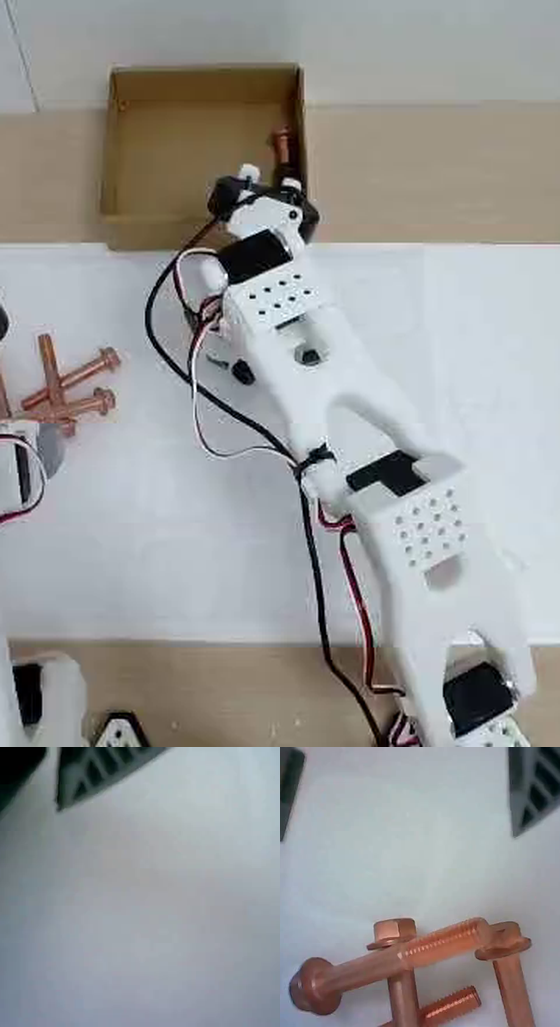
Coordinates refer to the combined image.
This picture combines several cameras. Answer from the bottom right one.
### What's the range from the camera to the spot at [301, 950]? Tell me briefly.
The depth is 212 mm.

### What's the range from the camera to the spot at [395, 791]? Tell me briefly.
The depth is 217 mm.

### What's the range from the camera to the spot at [535, 877]? Tell me briefly.
The depth is 208 mm.

### What's the range from the camera to the spot at [554, 848]? Tell me briefly.
The depth is 209 mm.

